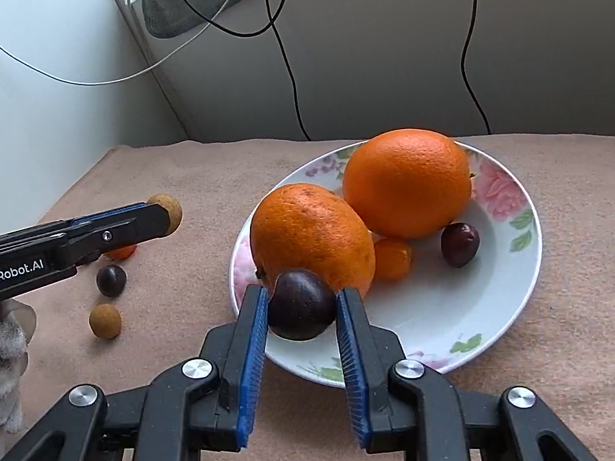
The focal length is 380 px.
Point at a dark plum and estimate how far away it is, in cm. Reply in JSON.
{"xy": [303, 300], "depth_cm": 11.2}
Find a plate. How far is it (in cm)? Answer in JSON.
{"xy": [445, 314], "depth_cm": 17.4}
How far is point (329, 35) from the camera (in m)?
0.408
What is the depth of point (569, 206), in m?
0.197
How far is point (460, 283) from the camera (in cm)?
18.6
